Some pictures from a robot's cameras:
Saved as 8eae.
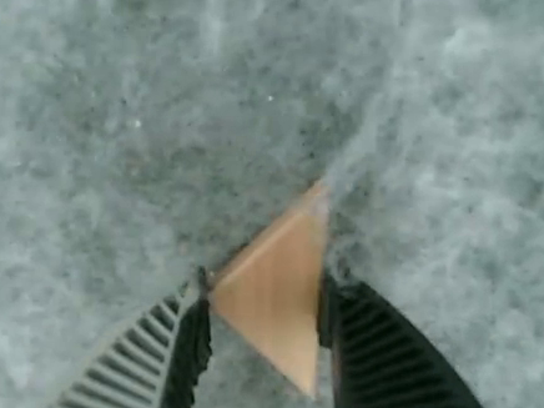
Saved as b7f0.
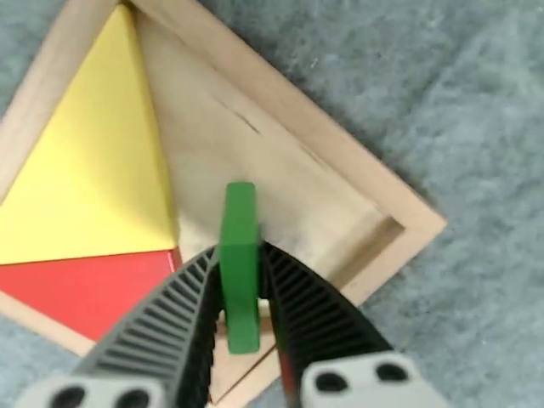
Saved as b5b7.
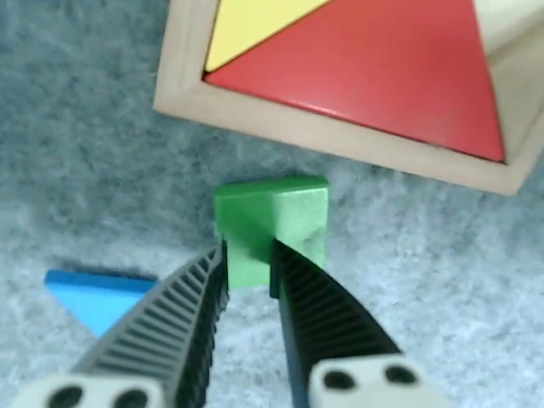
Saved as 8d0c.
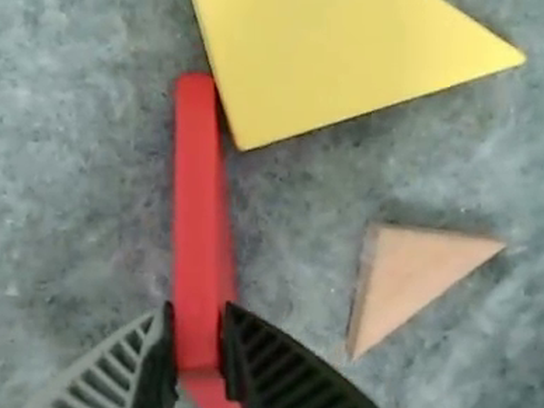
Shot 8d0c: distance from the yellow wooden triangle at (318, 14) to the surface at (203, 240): 4.9 cm
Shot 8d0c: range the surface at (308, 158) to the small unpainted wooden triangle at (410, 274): 3.6 cm
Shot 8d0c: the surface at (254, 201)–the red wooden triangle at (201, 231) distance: 2.6 cm
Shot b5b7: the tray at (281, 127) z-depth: 9.8 cm
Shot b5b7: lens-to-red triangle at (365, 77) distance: 9.8 cm
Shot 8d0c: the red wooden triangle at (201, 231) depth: 11.9 cm
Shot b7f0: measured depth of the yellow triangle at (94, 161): 10.6 cm
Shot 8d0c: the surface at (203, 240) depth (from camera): 11.8 cm
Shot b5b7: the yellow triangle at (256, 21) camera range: 8.5 cm
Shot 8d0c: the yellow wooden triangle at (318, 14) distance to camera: 12.7 cm
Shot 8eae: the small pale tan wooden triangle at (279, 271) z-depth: 11.2 cm
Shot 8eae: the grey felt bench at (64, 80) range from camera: 11.2 cm
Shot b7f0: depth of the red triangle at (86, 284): 12.5 cm
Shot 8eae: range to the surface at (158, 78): 11.3 cm
